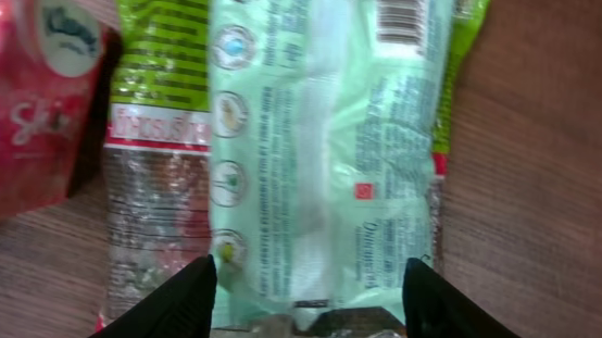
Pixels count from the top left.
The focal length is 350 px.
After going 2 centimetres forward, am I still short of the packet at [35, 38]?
yes
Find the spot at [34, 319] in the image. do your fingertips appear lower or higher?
higher
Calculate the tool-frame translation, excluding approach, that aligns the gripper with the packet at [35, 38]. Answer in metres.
left 0.078 metres, then up 0.057 metres
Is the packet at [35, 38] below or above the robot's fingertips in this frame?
above
